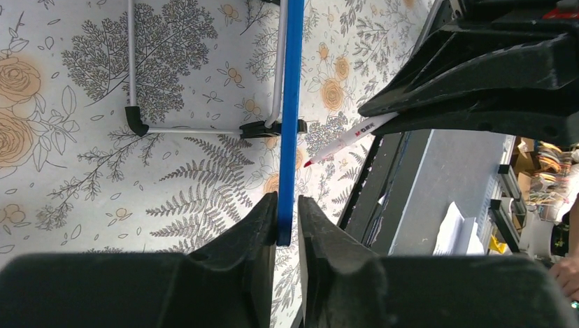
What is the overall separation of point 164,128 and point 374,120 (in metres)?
0.17

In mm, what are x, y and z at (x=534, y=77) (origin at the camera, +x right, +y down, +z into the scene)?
(114, -40, 138)

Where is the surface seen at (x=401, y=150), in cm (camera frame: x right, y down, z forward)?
(19.0, -2.4, 50.7)

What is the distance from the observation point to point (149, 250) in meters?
0.26

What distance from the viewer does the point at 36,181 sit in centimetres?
21.0

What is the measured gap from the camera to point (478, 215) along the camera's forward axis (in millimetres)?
747

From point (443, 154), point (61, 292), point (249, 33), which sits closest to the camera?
point (61, 292)

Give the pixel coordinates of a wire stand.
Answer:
[198,131]

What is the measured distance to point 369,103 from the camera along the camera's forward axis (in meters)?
0.22

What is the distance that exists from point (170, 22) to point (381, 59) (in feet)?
1.04

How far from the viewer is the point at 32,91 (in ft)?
0.68

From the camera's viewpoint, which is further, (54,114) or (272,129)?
(272,129)

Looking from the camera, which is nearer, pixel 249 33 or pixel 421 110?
pixel 421 110

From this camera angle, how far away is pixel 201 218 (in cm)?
28.7

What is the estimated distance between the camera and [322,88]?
382mm

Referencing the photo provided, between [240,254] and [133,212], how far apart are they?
0.21 meters

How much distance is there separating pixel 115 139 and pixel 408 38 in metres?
0.47

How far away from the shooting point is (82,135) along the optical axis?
225 millimetres
